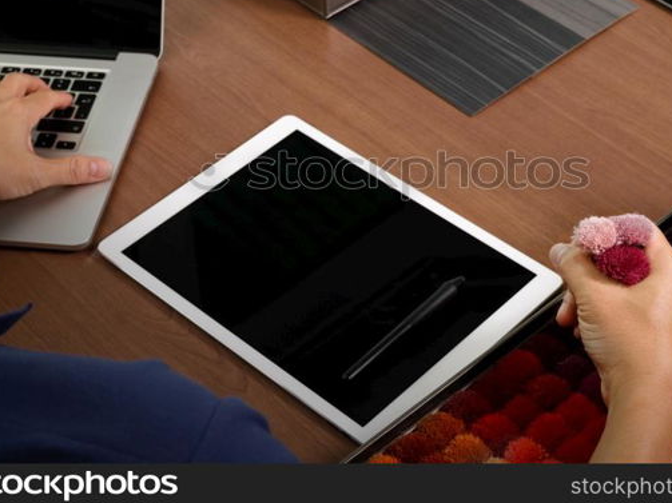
Question: Checking: how far is the white tablet seen at (x=329, y=276) from my camera right now?
Answer: Maybe 134 cm.

Question: Checking: how far is the surface at (x=222, y=112) from my camera right now?
Answer: Maybe 148 cm.

Question: Checking: how far is the surface at (x=628, y=91) from my camera right now?
Answer: Maybe 150 cm.

Question: Checking: how far is the surface at (x=202, y=131) from my camera right now?
Answer: Maybe 146 cm.

Question: Checking: how far is the surface at (x=218, y=330) from my camera right now?
Answer: Maybe 130 cm.

Question: What is the true 3D distance from the surface at (x=628, y=91) to the white tablet seen at (x=329, y=276)?
Answer: My estimate is 33 cm.

